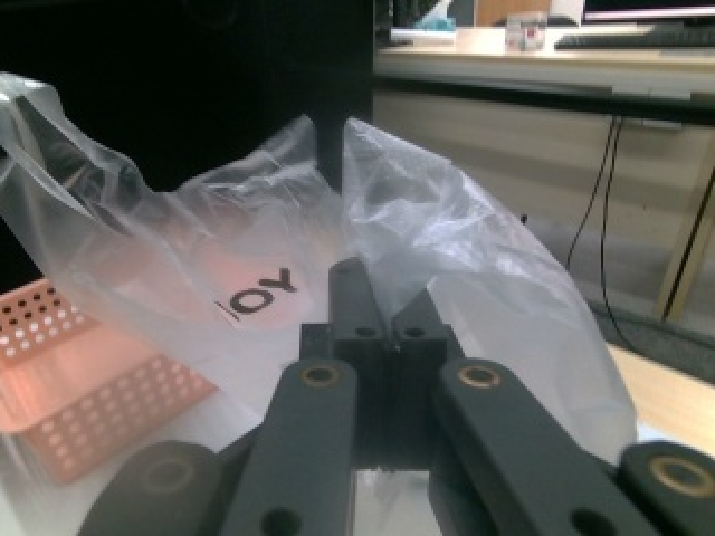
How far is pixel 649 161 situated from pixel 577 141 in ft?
0.612

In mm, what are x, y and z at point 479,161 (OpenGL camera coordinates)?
(404, 355, -1653)

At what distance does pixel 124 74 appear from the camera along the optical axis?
48.91 inches

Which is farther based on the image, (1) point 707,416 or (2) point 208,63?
(2) point 208,63

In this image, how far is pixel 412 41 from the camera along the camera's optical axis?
5.698 feet

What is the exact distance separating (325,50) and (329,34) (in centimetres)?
4.5

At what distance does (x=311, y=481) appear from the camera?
4.9 cm

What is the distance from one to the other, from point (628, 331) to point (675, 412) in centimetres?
117.2

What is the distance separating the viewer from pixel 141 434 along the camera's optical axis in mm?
418

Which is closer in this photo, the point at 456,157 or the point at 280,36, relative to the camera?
the point at 280,36

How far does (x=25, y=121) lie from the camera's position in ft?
0.788

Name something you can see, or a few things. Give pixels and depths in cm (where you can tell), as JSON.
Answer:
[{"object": "bag", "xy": [222, 257]}, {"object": "basket", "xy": [63, 378], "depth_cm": 48.6}]

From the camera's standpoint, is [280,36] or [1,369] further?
[280,36]

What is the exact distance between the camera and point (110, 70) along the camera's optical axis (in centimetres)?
121.1

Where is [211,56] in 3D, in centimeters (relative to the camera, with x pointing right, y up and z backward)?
(-44.6, 64.2, -144.5)

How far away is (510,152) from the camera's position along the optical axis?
1565mm

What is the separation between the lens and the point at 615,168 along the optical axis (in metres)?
1.395

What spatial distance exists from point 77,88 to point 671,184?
1.548 metres
